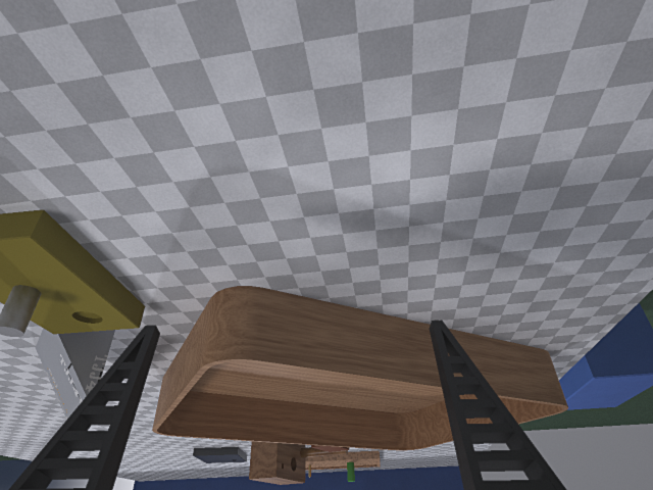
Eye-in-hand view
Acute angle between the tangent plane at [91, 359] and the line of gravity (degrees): 0°
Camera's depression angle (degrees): 35°
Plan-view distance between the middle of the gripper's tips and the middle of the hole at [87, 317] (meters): 0.141 m
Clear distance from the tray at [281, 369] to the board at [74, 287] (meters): 0.031 m
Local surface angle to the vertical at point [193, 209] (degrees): 90°
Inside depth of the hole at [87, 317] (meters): 0.003 m
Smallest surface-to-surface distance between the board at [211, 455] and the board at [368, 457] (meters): 0.067 m
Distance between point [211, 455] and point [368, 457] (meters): 0.254 m
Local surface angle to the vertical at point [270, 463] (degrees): 0°
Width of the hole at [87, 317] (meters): 0.015 m
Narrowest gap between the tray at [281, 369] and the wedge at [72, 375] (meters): 0.044 m
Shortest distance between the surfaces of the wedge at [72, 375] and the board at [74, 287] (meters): 0.006 m
